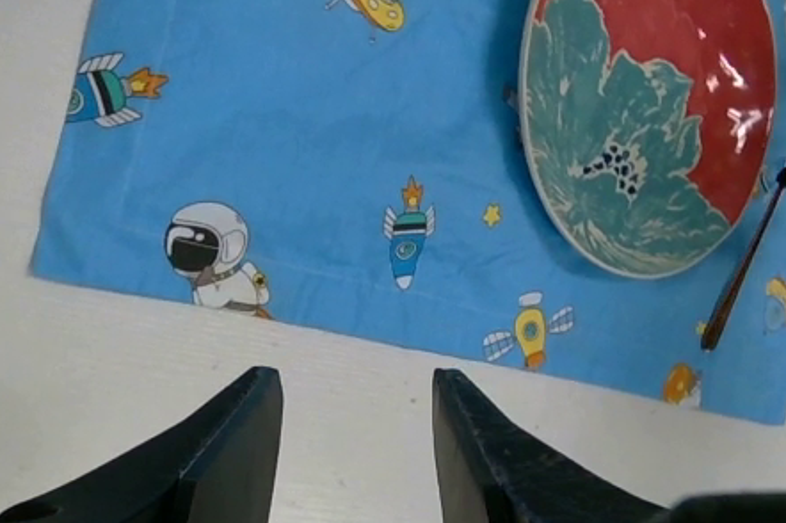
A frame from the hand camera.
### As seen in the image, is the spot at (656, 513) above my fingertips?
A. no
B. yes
A

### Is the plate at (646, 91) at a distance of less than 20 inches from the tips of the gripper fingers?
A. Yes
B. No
A

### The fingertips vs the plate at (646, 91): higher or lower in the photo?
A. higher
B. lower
B

